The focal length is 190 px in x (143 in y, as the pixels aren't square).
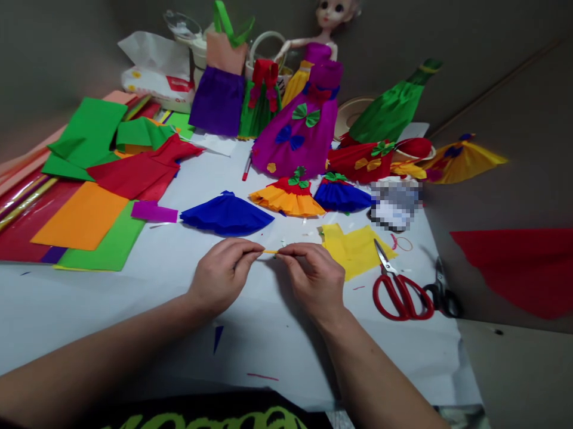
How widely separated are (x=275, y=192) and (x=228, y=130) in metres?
0.240

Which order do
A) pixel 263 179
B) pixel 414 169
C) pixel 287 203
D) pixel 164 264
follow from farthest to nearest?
pixel 414 169 → pixel 263 179 → pixel 287 203 → pixel 164 264

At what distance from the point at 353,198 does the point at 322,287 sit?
23.1cm

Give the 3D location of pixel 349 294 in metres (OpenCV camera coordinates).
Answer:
(0.098, 0.171, 0.315)

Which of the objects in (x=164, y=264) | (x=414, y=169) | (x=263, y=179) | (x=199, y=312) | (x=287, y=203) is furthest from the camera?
(x=414, y=169)

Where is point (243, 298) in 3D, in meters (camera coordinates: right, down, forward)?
(-0.063, 0.162, 0.262)

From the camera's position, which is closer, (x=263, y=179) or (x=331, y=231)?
(x=331, y=231)

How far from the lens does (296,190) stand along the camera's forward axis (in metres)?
0.385

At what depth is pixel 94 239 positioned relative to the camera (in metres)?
0.228

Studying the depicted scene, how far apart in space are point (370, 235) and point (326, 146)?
244 mm

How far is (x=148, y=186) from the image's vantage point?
302 mm

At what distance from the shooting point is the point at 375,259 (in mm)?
365

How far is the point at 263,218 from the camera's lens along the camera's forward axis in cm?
31.8

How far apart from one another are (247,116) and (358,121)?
0.234 meters

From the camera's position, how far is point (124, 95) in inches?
13.97

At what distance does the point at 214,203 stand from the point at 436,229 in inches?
18.65

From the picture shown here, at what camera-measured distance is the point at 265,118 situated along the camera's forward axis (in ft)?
1.374

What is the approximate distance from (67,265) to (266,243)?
0.942 ft

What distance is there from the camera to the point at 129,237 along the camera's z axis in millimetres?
249

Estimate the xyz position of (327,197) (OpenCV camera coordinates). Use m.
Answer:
(0.079, -0.046, 0.384)

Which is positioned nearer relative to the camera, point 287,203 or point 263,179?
point 287,203

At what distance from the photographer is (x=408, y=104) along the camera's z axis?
14.15 inches
